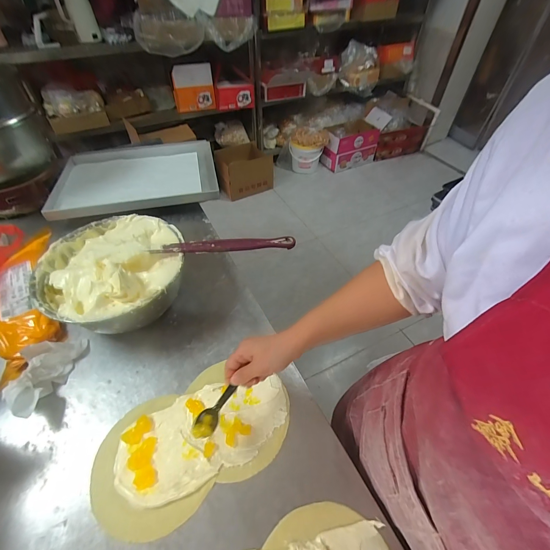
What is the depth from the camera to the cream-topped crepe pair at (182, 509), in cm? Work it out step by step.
Edge pixels: (110, 536), (288, 414)
Physical size across the view ~ 33.0 cm
Size in the image = sqrt((288 - 110)**2 + (536 - 414)**2) = 216 px
Focal length ~ 300 px
Depth = focal length * physical size / size in the image = 300 * 33.0 / 216 = 45.8 cm
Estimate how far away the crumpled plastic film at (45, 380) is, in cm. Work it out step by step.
Edge pixels: (71, 340), (15, 416)
Physical size across the view ~ 16.0 cm
Size in the image = sqrt((71 - 15)**2 + (416 - 340)**2) = 94 px
Depth = focal length * physical size / size in the image = 300 * 16.0 / 94 = 51.1 cm
